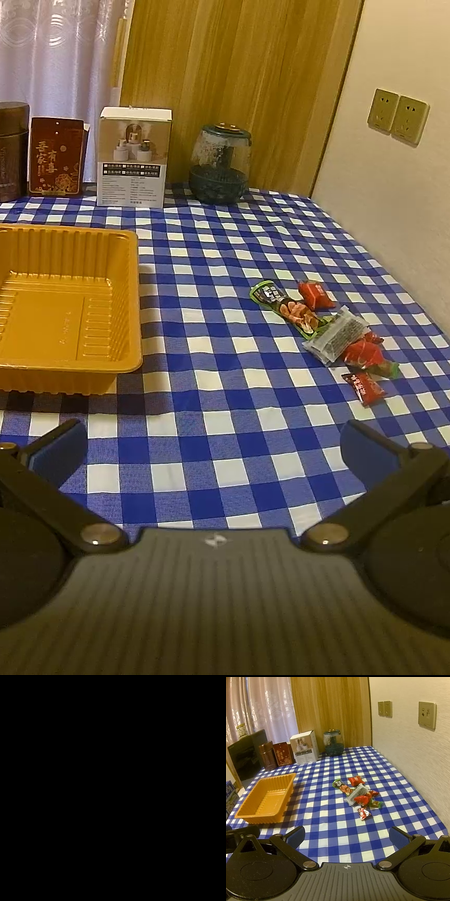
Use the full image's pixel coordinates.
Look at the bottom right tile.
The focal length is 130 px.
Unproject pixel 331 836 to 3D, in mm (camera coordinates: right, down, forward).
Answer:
(-19, 133, 342)

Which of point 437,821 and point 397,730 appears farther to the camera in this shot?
point 397,730

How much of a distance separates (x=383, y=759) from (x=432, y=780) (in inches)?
14.88

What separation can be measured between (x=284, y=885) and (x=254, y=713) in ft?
6.712

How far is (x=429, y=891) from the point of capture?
0.095ft

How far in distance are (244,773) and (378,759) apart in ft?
3.834

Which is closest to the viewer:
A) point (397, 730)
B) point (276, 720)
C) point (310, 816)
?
point (310, 816)

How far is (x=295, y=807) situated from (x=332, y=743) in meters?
0.480

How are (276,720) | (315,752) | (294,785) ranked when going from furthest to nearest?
(276,720)
(315,752)
(294,785)

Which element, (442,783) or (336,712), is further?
(336,712)

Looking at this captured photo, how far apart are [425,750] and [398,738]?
19.9 cm

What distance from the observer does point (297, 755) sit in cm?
77.2

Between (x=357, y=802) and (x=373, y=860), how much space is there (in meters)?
0.191

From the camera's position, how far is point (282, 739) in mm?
1613

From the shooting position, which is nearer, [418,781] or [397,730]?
[418,781]

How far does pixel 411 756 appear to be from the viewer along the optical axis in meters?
0.449

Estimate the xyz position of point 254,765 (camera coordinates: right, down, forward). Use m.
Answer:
(-0.754, -0.223, 0.967)

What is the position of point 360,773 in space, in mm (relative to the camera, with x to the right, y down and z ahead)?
(108, -71, 602)

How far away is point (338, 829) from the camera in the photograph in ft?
1.186

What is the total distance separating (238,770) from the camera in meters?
0.958

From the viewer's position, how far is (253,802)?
0.485m

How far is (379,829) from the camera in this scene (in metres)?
0.337

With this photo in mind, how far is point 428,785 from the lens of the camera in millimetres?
368
